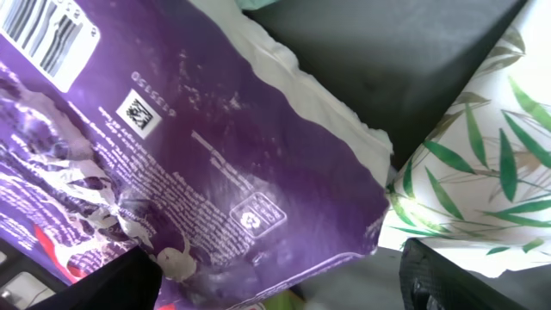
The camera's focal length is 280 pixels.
In OpenGL-style texture coordinates with v = 0 at the bottom of the image, which has the greater v, the striped barcode @ (47, 34) or the white leaf-printed pack @ (482, 172)?
Answer:
the striped barcode
A curtain drawn across the picture starting from the left side would cover which first, the white leaf-printed pack @ (482, 172) or the glossy purple foil snack packet @ (215, 155)?
Answer:
the glossy purple foil snack packet
After turning this image a quarter turn counterclockwise, is the white leaf-printed pack @ (482, 172) above or below the striped barcode @ (47, 34)?
Answer:
above
If a bug swapped left and right in a detector, which object would it wrongly call the left one, the striped barcode @ (47, 34) or the glossy purple foil snack packet @ (215, 155)?
Answer:
the glossy purple foil snack packet
